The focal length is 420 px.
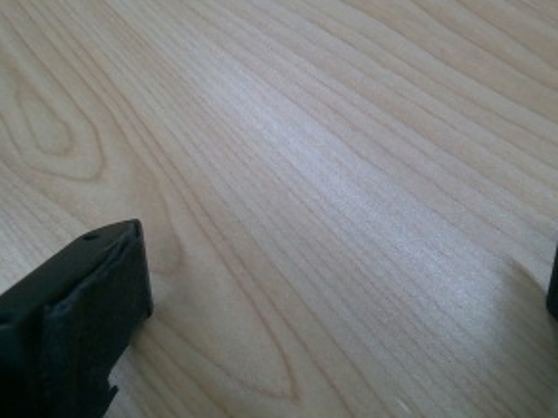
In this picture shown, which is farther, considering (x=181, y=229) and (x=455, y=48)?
(x=455, y=48)

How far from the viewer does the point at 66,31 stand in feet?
0.466

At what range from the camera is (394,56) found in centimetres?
12.8

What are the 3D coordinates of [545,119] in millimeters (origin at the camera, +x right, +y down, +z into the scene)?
(77, -26, 114)

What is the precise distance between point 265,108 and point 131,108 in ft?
0.130

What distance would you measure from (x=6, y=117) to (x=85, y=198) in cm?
4.0

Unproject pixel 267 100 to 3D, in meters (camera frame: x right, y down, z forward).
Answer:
(-0.003, -0.032, 0.124)

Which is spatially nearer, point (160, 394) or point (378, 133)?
point (160, 394)

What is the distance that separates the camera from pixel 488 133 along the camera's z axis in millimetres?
113

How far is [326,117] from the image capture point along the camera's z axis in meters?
0.119

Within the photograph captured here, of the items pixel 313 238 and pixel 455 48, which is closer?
pixel 313 238

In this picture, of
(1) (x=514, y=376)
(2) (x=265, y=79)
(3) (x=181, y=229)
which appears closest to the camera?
(1) (x=514, y=376)

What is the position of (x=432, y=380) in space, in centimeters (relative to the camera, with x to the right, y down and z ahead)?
(3.3, 3.7, 8.7)

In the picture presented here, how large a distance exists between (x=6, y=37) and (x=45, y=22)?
13 mm

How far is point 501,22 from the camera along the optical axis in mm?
133

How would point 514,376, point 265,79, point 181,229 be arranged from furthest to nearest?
1. point 265,79
2. point 181,229
3. point 514,376

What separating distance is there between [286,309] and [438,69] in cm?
8.6

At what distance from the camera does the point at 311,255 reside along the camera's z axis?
0.332 ft

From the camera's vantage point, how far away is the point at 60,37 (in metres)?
0.141

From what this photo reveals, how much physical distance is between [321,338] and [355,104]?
0.221 ft

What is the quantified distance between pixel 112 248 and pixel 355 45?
0.324ft

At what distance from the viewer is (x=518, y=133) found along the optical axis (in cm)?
11.3

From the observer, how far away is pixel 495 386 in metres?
0.085
